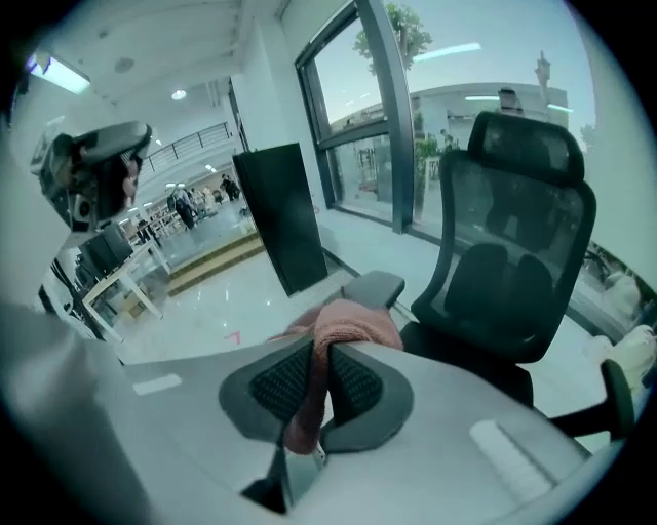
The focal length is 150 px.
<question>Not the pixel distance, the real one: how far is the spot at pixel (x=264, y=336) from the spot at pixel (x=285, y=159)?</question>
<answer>Around 3.9 feet, point to point.</answer>
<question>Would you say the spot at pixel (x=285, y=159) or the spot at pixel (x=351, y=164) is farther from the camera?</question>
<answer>The spot at pixel (x=351, y=164) is the farther one.</answer>
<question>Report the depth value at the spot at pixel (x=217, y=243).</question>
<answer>Roughly 7.3 feet.</answer>
